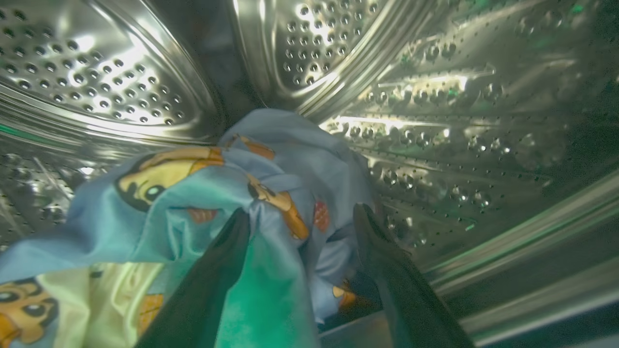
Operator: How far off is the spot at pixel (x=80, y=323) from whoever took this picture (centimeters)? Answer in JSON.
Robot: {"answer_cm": 11.1}
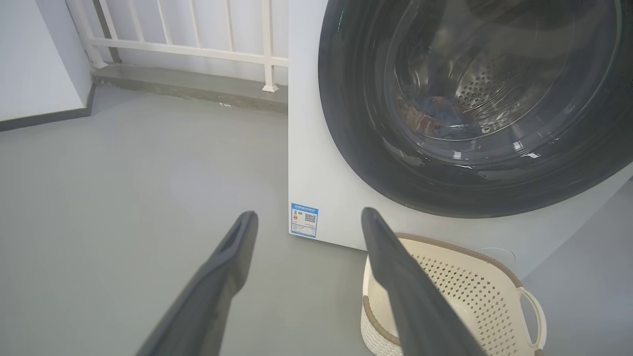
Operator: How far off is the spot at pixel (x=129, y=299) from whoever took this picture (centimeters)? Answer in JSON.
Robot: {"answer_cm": 50.9}
